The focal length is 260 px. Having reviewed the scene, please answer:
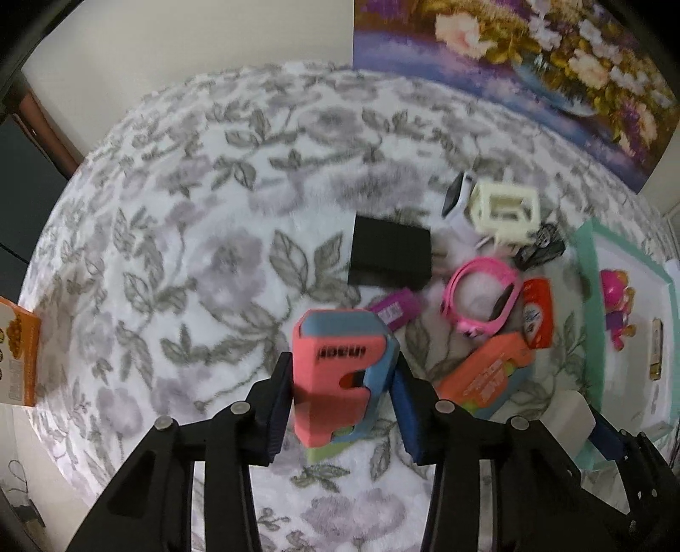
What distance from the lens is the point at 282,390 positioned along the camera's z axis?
89 mm

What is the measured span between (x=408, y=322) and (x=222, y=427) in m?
0.132

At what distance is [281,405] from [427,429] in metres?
0.050

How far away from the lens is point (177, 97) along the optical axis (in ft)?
0.985

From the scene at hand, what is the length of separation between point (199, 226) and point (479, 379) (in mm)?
233

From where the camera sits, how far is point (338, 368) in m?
0.091

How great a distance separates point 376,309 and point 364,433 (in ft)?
0.248

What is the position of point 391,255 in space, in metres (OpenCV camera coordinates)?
(0.032, -0.022, 0.154)

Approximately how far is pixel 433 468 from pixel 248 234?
0.710ft

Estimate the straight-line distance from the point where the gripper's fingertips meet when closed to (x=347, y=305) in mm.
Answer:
50

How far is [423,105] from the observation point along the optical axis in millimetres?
246

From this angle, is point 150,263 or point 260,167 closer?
point 150,263

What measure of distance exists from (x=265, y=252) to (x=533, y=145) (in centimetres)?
34.8

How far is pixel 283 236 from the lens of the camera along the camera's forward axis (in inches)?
7.50

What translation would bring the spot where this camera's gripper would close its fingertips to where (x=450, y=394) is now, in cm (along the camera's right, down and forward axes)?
(6.4, 2.4, 0.2)

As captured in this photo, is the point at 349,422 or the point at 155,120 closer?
the point at 349,422

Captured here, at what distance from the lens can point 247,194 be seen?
0.617 feet

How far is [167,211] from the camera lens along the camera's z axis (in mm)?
206

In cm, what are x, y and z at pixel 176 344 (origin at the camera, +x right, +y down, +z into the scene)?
(-12.2, 3.9, 16.6)

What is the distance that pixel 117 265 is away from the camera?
0.191m

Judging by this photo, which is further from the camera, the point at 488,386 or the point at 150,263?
the point at 150,263

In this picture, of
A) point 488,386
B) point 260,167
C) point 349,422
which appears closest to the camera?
point 349,422

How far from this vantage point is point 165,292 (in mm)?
180

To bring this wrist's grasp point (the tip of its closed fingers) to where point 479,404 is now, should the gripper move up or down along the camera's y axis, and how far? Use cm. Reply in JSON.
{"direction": "down", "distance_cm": 3.1}

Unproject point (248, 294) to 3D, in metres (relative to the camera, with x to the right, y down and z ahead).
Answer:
(-0.064, 0.002, 0.177)

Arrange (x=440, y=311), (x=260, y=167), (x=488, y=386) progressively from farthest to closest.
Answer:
1. (x=260, y=167)
2. (x=440, y=311)
3. (x=488, y=386)

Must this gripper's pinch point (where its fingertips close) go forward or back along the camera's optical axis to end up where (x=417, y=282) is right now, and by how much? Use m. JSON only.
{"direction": "forward", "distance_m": 0.028}
